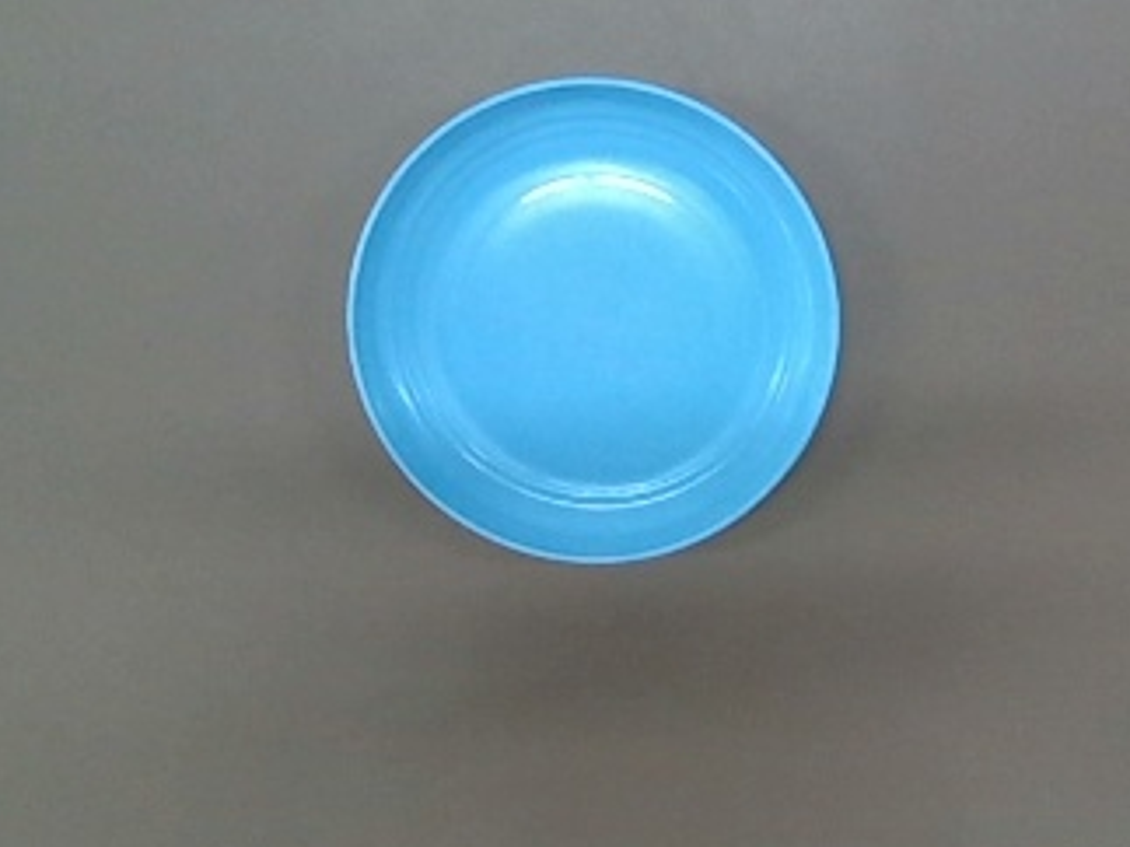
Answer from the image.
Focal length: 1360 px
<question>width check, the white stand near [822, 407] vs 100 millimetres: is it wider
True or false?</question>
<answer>no white stand in view</answer>
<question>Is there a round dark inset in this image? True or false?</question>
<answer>false</answer>
<question>Find the blue plate. Give the pixel, then the depth in millimetres.</question>
<answer>[592, 320], 567 millimetres</answer>
